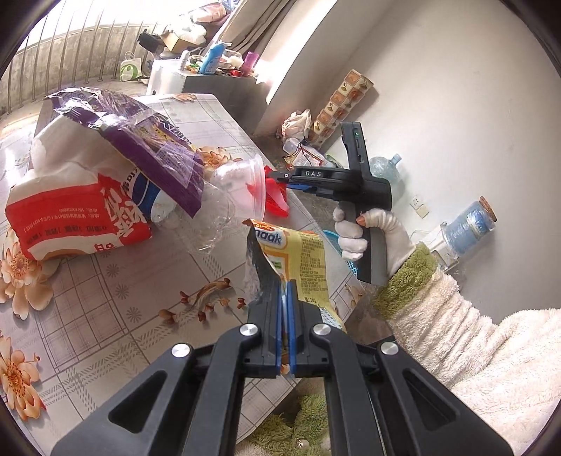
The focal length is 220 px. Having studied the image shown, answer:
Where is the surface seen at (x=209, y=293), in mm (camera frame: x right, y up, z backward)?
(-70, -56, -200)

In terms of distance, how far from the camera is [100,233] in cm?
14.2

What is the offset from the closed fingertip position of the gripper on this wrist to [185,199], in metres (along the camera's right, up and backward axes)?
(-0.068, 0.061, -0.013)

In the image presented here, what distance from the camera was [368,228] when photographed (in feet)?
0.815

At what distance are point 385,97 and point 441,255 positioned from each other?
122.3cm

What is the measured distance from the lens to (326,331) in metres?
0.077

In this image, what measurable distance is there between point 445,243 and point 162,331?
159.6 centimetres

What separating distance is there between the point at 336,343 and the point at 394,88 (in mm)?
1746

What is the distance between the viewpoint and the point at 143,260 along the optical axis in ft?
0.610

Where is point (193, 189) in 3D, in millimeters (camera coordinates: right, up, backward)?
(-66, 35, -151)

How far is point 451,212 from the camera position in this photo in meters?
1.258

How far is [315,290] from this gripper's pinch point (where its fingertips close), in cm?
2.4

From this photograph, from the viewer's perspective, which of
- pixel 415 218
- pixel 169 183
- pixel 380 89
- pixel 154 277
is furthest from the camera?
pixel 415 218

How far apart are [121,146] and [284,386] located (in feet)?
0.791

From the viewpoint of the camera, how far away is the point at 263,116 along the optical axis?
126.9 centimetres

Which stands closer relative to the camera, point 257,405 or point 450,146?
point 257,405

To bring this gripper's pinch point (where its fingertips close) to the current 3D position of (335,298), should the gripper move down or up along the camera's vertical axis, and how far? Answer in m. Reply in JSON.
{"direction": "down", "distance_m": 0.046}

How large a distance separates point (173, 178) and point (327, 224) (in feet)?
3.570

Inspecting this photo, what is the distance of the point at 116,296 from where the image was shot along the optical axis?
152mm

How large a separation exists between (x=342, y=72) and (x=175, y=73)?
3.991 feet

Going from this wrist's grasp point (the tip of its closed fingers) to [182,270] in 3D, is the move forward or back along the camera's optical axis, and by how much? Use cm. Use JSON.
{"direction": "forward", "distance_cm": 6.9}

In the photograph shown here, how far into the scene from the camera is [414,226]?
1.499m

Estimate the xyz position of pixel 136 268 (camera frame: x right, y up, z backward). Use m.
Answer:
(-0.141, -0.032, -0.177)

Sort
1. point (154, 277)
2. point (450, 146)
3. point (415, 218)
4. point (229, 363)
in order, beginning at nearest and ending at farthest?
point (229, 363) < point (154, 277) < point (450, 146) < point (415, 218)

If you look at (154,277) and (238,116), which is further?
(238,116)

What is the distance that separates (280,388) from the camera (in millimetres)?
170

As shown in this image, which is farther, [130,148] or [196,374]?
[130,148]
